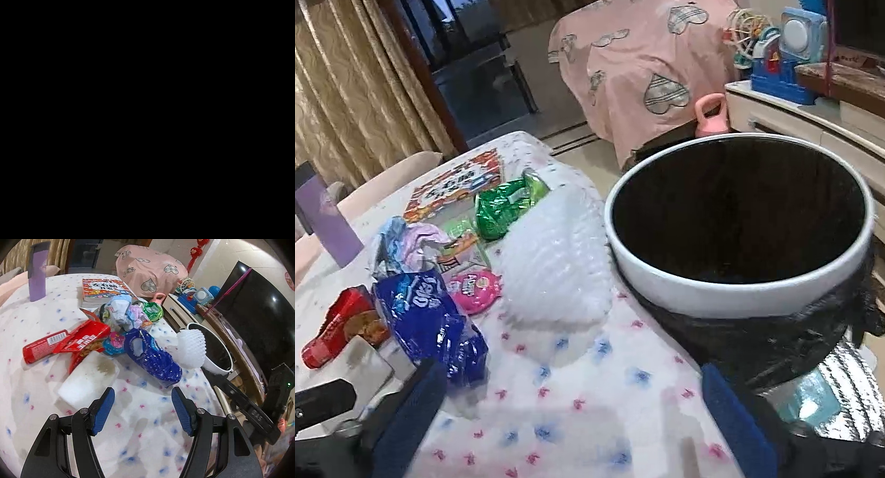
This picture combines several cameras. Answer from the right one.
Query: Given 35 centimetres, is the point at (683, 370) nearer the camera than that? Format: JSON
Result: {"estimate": true}
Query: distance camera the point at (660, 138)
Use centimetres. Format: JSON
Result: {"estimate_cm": 146.5}
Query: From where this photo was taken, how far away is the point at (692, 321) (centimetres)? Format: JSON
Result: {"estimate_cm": 16.6}
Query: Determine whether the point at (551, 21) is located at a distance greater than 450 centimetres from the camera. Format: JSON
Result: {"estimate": false}
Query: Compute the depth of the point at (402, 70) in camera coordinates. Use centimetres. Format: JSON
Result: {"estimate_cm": 172.9}
